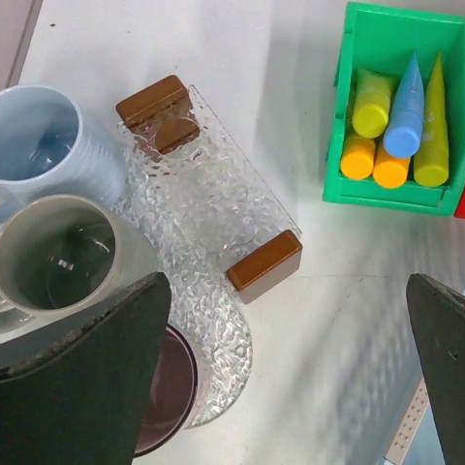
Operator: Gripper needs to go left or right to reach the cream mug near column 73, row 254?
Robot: left
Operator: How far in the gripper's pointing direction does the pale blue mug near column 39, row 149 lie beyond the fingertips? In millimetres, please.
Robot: 233 millimetres
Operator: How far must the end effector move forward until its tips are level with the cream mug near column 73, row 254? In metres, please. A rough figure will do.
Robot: 0.15 metres
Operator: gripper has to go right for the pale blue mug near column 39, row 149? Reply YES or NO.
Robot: NO
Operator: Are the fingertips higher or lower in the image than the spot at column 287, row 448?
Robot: higher
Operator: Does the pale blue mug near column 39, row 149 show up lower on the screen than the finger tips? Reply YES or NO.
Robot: NO
